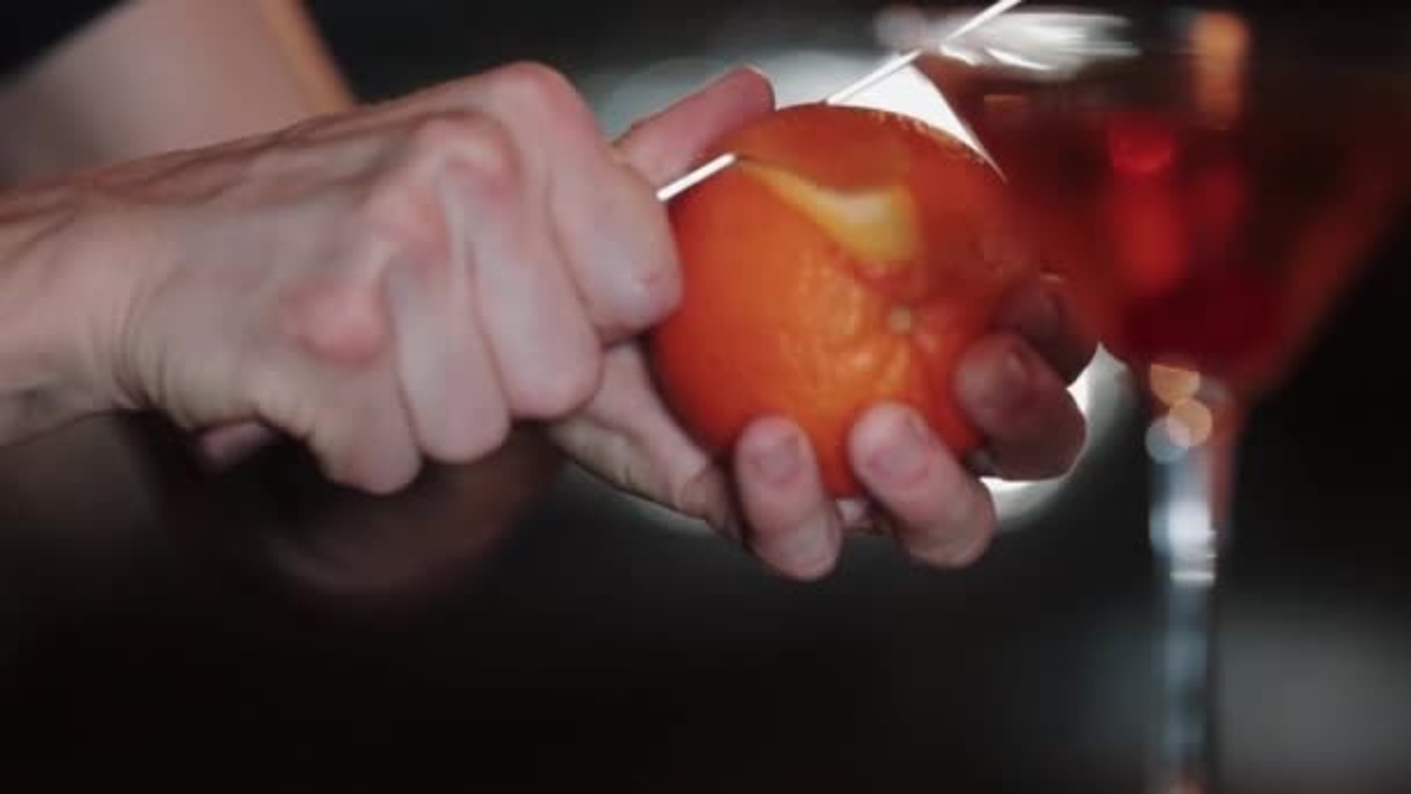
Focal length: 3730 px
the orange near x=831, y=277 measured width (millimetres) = 72
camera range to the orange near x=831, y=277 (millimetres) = 671
